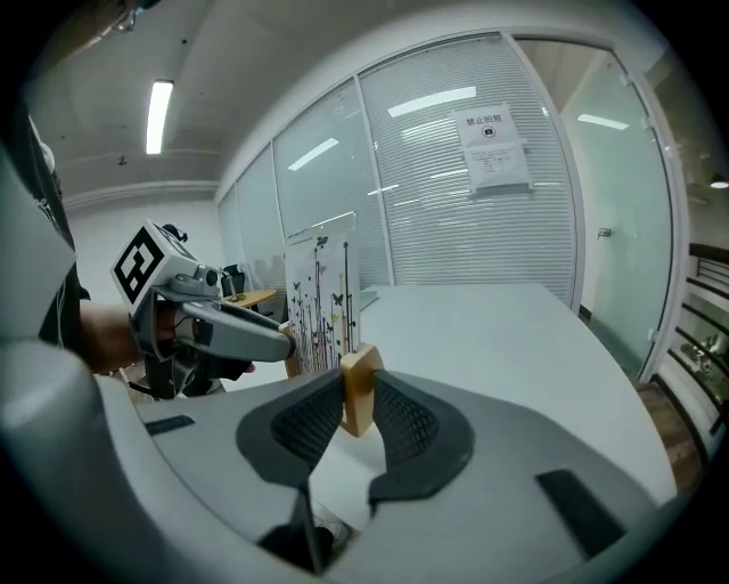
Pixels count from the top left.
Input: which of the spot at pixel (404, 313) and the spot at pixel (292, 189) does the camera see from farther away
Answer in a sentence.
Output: It's the spot at pixel (292, 189).
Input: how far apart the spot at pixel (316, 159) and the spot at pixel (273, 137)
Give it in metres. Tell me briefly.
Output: Around 0.83m, point to point.
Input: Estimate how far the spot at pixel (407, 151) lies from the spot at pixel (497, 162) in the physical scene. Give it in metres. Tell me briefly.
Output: About 0.51m.
